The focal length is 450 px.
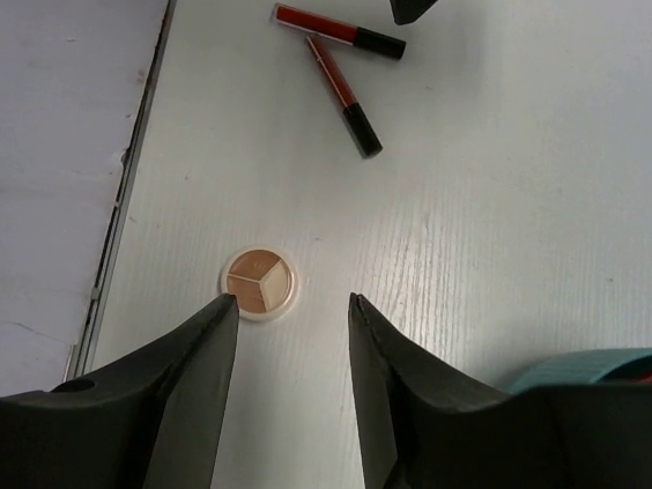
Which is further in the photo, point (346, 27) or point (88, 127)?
point (346, 27)

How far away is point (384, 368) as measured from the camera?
0.088 metres

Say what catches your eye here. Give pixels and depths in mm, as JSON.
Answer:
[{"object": "round compact", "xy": [259, 281], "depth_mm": 290}]

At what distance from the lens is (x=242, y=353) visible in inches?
11.51

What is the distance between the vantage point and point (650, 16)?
14.68 inches

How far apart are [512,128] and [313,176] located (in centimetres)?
15.4

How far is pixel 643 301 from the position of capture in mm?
317

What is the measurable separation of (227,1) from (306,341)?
26.8cm

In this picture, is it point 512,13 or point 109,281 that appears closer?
point 109,281

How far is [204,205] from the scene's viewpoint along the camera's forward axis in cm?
31.4

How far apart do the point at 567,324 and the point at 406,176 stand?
0.491 feet

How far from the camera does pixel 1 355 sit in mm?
280

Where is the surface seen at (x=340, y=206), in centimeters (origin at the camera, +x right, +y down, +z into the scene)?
(1.0, -2.7, 32.0)

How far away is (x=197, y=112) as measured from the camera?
1.084 ft

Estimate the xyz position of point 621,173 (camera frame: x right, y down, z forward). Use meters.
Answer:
(0.218, -0.052, 0.339)

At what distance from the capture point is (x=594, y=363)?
0.222 meters

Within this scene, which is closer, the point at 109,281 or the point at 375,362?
the point at 375,362

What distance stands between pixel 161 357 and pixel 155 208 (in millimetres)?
242
